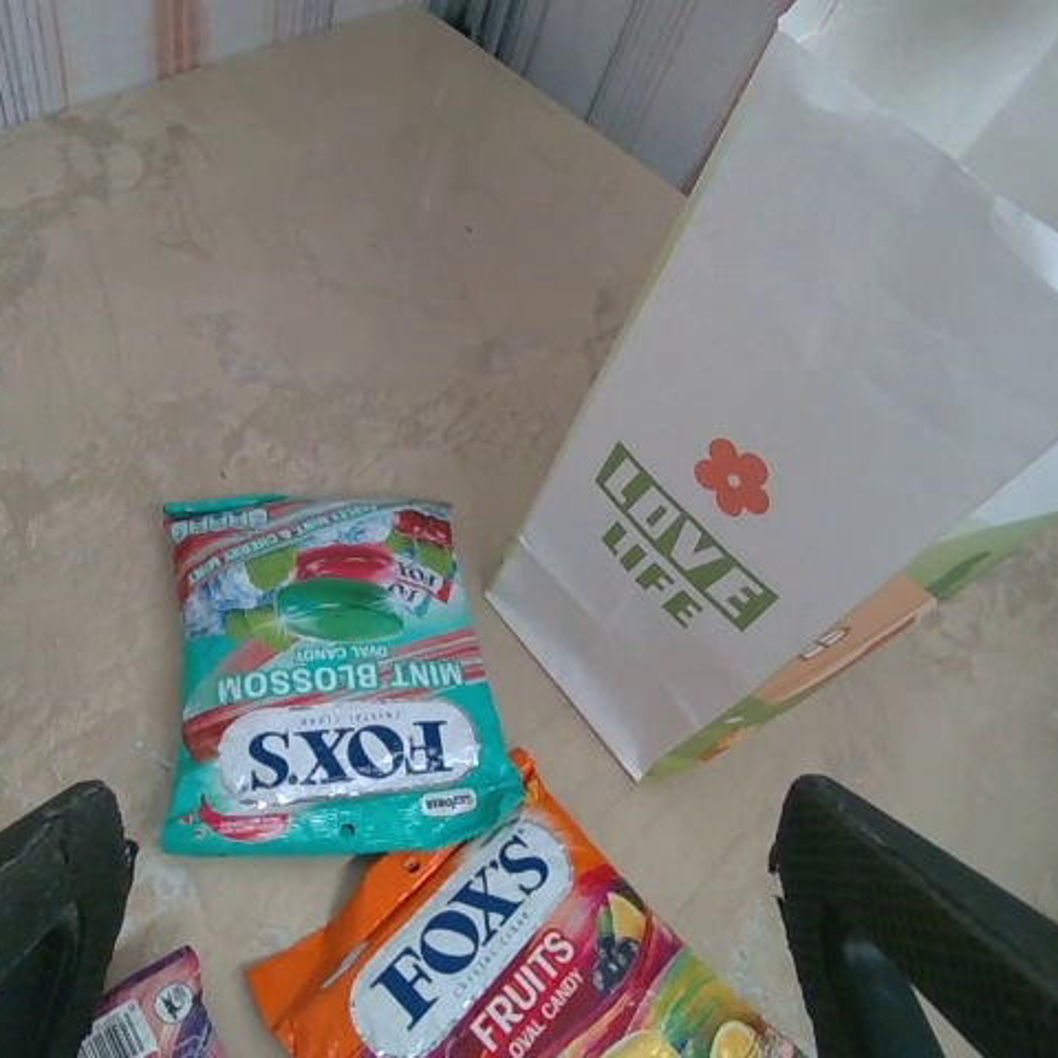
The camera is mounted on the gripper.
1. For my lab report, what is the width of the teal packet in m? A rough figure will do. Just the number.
0.12
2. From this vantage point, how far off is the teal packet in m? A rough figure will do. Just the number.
0.33
